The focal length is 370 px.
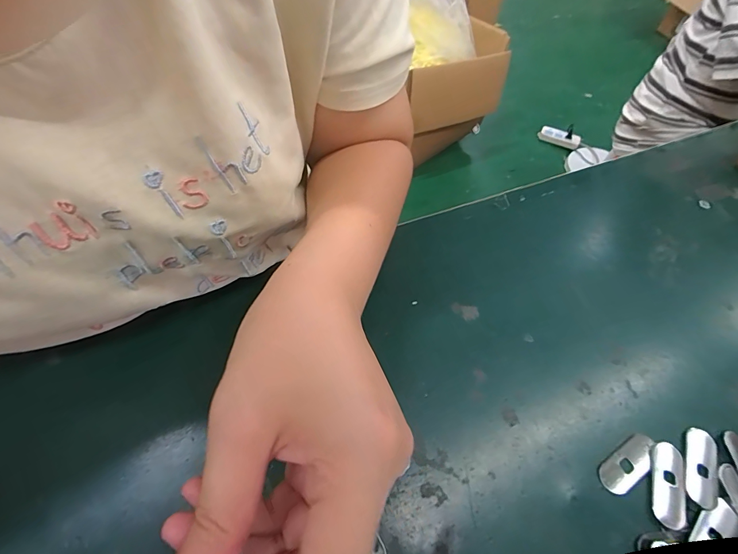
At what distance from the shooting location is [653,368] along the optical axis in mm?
281

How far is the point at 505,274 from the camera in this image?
0.33 metres

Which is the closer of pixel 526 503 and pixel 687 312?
pixel 526 503

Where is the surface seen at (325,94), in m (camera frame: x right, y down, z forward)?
(-0.027, -0.114, 0.230)

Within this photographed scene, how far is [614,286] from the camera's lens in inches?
12.78

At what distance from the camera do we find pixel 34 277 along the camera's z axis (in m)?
0.18

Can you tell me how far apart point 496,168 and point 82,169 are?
4.811 ft

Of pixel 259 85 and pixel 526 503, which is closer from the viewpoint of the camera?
pixel 259 85

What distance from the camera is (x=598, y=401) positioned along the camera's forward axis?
263 millimetres

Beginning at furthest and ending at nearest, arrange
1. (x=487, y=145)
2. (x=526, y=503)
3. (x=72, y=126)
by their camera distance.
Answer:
1. (x=487, y=145)
2. (x=526, y=503)
3. (x=72, y=126)

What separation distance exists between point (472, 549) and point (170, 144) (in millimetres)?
266

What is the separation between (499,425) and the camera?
24.8 centimetres

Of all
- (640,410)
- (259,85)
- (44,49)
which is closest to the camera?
(44,49)

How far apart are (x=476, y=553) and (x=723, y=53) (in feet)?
2.62

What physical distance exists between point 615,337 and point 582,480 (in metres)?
0.12

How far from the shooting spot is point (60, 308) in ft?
0.66

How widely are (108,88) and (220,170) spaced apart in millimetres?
54

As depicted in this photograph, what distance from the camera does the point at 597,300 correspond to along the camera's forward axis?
12.40 inches

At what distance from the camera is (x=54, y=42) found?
0.452ft

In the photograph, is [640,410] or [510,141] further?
[510,141]

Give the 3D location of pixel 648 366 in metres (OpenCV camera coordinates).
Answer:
(0.213, 0.068, 0.281)

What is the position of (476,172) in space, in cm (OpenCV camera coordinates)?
(41.8, -40.7, 143.9)

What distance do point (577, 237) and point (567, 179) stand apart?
8.8 cm
